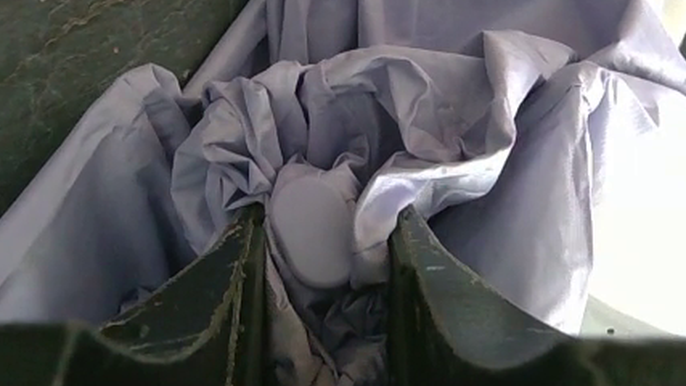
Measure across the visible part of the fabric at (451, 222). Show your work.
Actual size: about 13.0 cm
Edge pixels: (218, 49), (580, 318)
Size in the image = sqrt((580 - 218)^2 + (318 - 49)^2) = 451 px
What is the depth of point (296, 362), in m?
0.119
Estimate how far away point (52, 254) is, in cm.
15.3
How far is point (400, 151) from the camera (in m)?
0.141
